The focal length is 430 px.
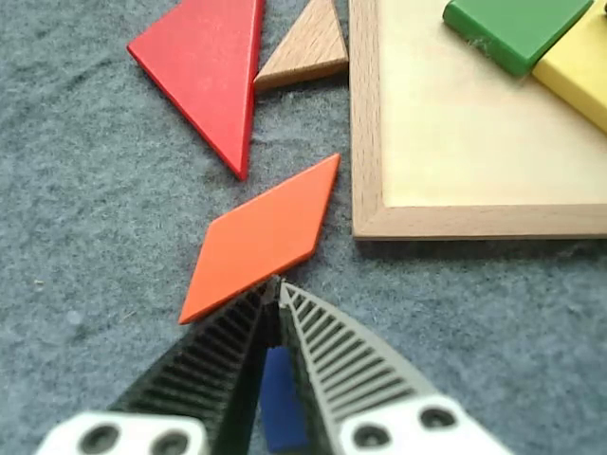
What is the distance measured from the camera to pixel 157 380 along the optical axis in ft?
0.284

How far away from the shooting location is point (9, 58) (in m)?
0.169

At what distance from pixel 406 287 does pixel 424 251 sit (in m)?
0.013

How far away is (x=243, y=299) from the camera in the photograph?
0.117 metres

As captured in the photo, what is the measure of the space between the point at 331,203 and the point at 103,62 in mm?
105

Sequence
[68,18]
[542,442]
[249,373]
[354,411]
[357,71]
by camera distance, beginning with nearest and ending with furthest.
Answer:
[354,411], [249,373], [542,442], [357,71], [68,18]

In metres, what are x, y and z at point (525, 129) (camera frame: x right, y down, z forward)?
(0.074, -0.033, 0.143)

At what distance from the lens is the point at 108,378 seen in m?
0.142

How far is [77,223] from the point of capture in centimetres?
15.4

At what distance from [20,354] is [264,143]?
0.111 meters

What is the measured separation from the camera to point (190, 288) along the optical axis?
137 millimetres

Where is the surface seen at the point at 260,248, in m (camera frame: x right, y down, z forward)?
(-0.014, 0.007, 0.137)

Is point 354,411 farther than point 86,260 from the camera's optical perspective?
No

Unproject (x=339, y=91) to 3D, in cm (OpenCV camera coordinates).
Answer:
(1.3, -4.9, 15.5)

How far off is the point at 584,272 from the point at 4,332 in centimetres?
19.3

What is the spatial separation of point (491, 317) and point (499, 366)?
1.5 cm

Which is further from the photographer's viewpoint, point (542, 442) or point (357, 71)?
point (357, 71)

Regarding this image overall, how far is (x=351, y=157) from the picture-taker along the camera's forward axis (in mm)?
150

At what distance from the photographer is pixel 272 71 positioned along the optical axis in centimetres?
15.0

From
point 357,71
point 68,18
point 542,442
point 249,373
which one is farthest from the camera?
point 68,18

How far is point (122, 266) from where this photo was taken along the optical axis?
149mm

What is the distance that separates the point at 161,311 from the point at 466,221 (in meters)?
0.103

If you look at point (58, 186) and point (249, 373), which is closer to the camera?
point (249, 373)
